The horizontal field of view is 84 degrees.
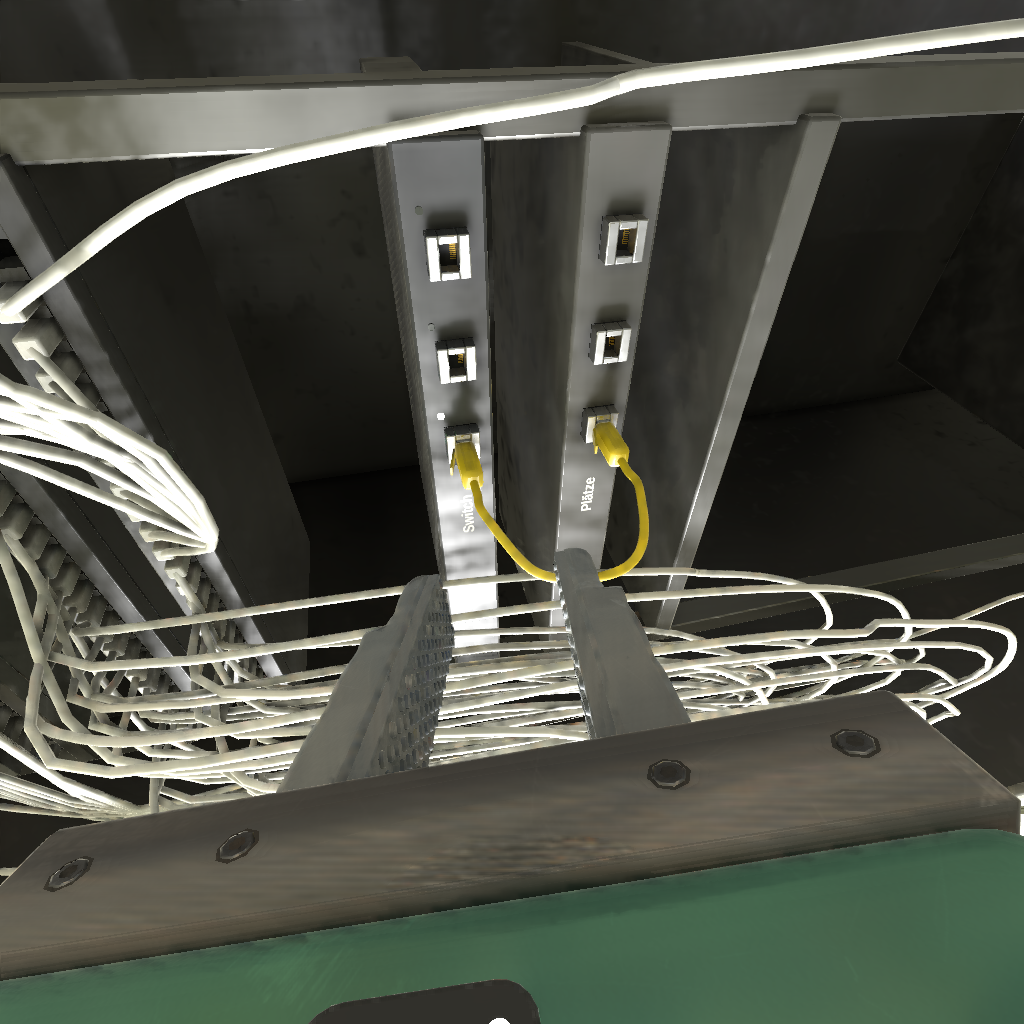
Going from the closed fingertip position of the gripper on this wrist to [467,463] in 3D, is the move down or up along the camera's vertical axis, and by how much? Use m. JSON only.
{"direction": "up", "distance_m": 0.057}

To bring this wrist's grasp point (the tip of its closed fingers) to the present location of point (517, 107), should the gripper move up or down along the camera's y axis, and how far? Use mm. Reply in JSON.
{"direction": "up", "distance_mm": 169}

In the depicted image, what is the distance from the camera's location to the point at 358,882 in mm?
57

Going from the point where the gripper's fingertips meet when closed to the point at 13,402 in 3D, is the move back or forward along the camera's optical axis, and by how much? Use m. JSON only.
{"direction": "forward", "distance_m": 0.020}

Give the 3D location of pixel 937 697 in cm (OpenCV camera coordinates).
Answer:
(37.9, 16.5, 50.0)

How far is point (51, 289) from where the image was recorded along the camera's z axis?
26.2cm

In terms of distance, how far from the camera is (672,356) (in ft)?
1.540

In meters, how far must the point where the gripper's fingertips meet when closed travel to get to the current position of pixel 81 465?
0.186

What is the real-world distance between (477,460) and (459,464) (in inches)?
0.45

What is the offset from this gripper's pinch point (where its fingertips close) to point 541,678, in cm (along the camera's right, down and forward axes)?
(2.7, 10.8, 27.3)

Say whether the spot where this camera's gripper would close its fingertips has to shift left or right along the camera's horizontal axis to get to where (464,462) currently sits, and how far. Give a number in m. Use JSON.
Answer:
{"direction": "left", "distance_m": 0.026}

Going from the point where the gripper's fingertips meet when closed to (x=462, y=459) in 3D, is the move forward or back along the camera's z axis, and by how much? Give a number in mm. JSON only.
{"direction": "forward", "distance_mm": 164}

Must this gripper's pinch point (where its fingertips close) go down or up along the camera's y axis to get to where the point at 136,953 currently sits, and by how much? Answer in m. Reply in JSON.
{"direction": "down", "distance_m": 0.016}

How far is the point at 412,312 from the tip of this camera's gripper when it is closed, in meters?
0.193

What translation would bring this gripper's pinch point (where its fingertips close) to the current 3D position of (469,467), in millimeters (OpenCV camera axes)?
(-23, -55, 158)

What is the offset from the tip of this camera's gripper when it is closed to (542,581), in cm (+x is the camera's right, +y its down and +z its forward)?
(3.3, 4.1, 36.7)

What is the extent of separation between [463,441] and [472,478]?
0.113 feet

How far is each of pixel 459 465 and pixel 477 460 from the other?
12 millimetres

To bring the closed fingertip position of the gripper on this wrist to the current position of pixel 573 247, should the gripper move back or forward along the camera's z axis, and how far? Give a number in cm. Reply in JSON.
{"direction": "forward", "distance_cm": 12.9}

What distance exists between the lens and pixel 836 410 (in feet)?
3.707
